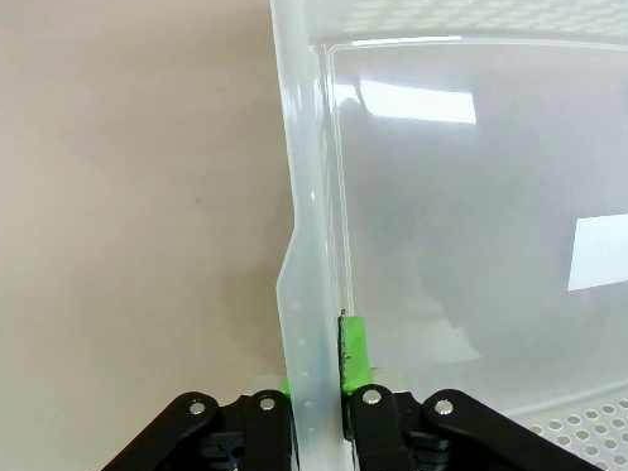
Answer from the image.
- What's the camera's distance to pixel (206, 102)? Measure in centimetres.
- 17.7cm
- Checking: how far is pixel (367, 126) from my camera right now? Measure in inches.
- 7.0in
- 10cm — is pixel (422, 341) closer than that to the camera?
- No
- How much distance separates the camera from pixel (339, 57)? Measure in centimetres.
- 16.8cm
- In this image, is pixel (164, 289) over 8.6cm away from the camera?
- Yes
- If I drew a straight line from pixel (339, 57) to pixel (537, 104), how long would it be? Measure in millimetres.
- 85mm
